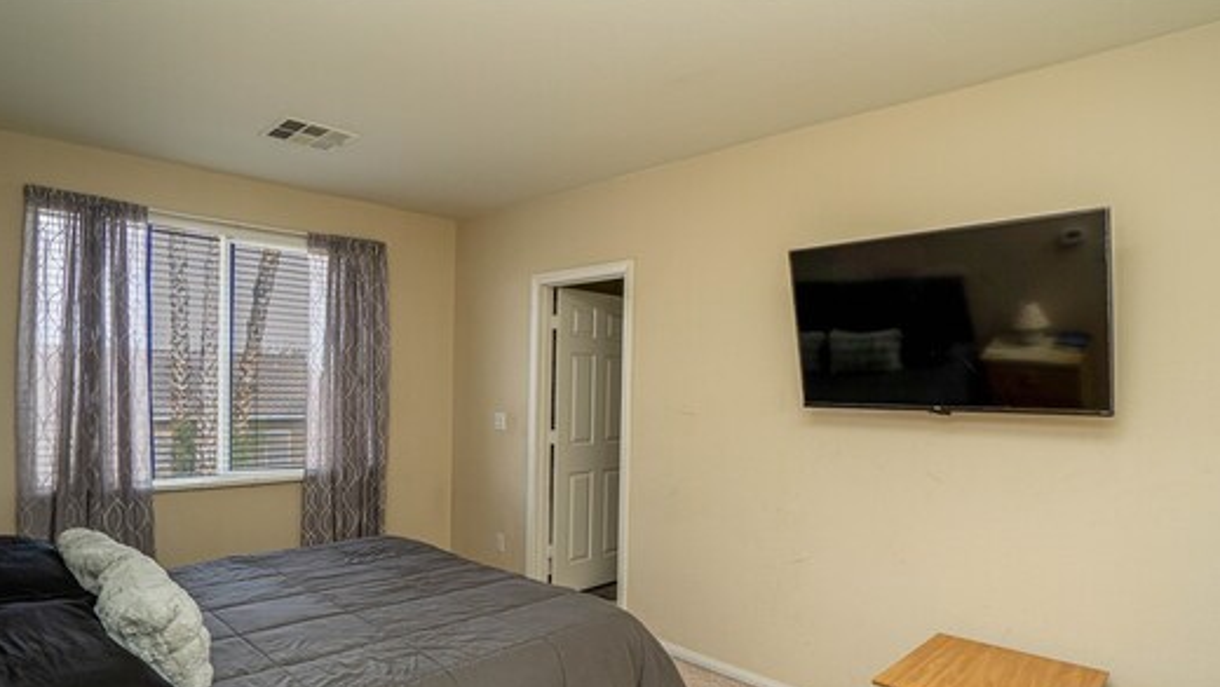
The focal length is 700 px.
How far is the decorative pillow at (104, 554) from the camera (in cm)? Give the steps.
Edges: (86, 591), (138, 550)
Actual size ≈ 22.0 cm
Size in the image = sqrt((138 - 86)^2 + (591 - 550)^2) = 66 px
Depth = focal length * actual size / size in the image = 700 * 22.0 / 66 = 233.3 cm
